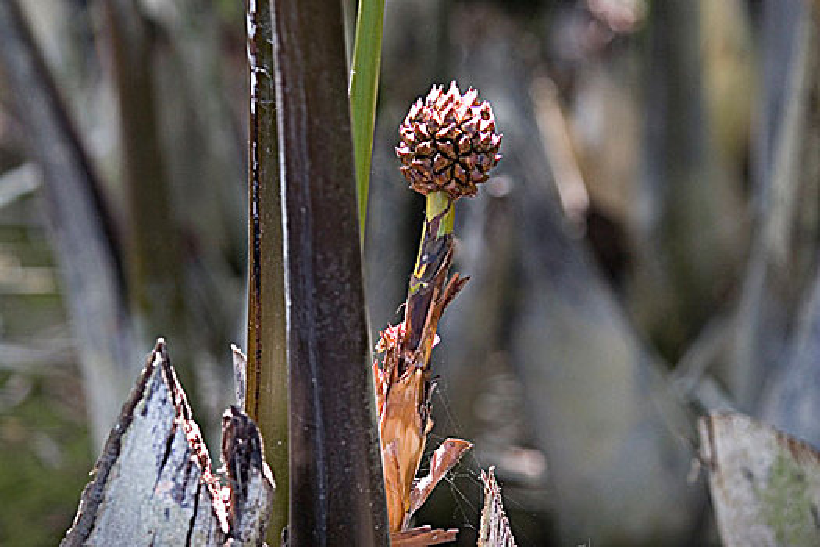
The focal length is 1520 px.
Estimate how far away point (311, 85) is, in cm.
136.4
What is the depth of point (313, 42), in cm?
135.6
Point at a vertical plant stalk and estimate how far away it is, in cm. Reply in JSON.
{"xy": [408, 347], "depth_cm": 153.8}
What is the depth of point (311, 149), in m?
1.38
